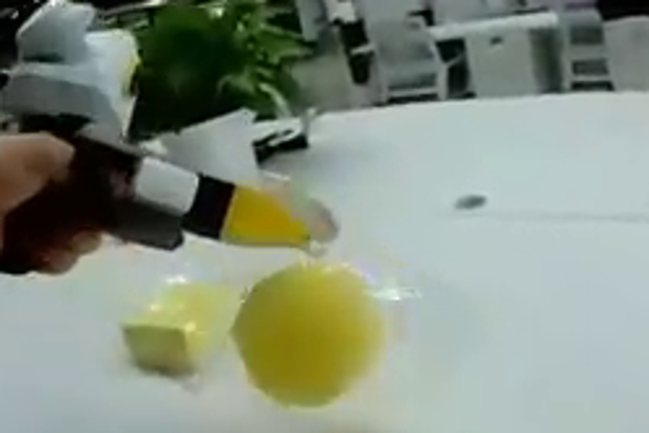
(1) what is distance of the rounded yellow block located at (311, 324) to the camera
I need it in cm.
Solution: around 28.9 cm
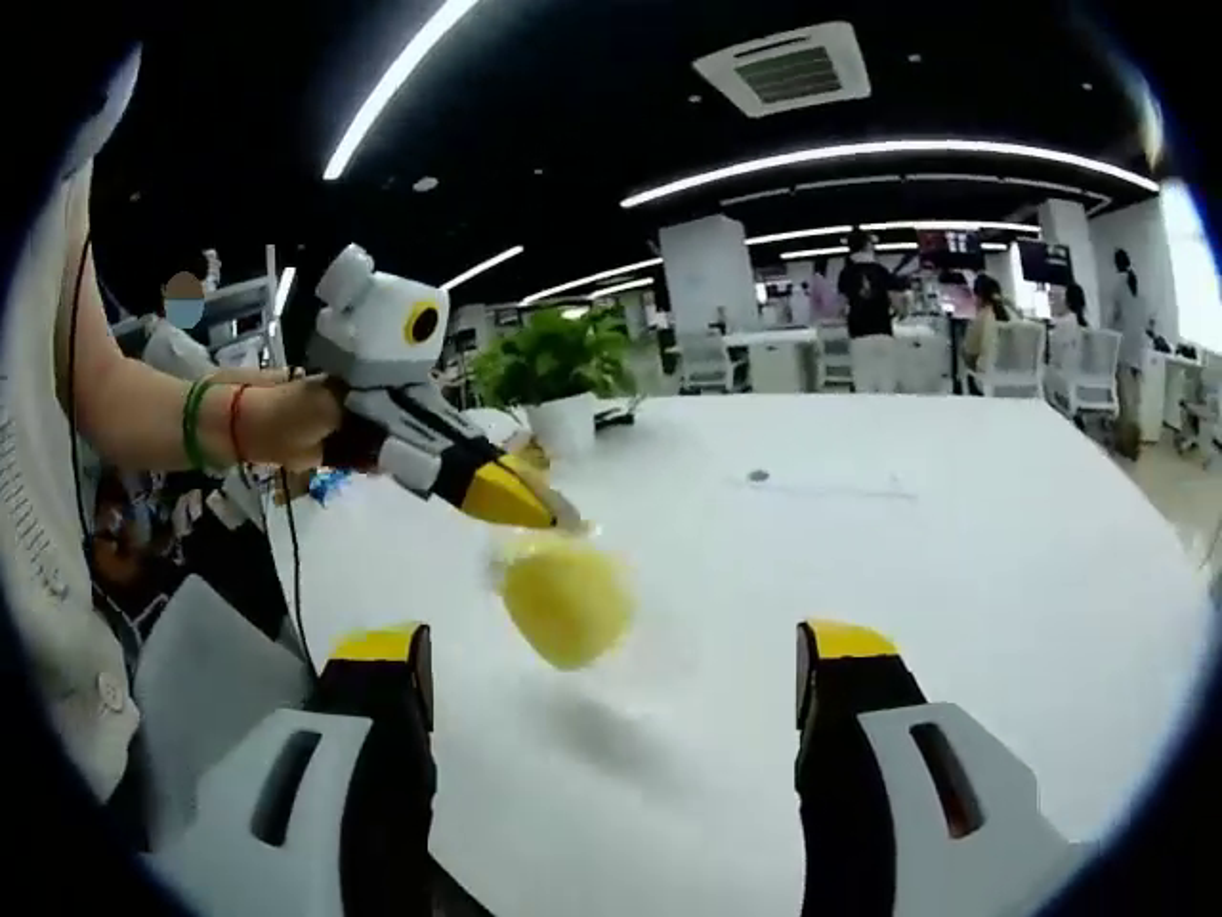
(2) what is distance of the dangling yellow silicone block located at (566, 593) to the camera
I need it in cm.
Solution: around 20.8 cm
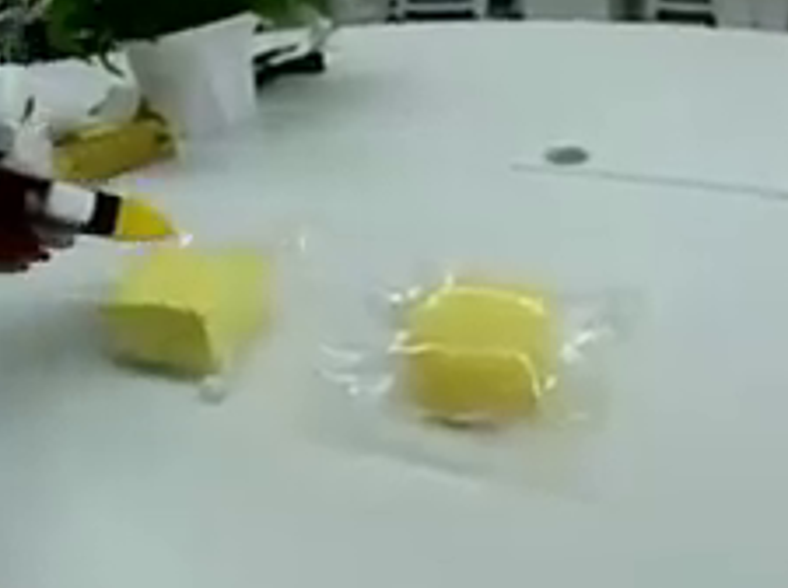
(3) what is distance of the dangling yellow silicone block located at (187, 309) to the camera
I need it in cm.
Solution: around 40.6 cm
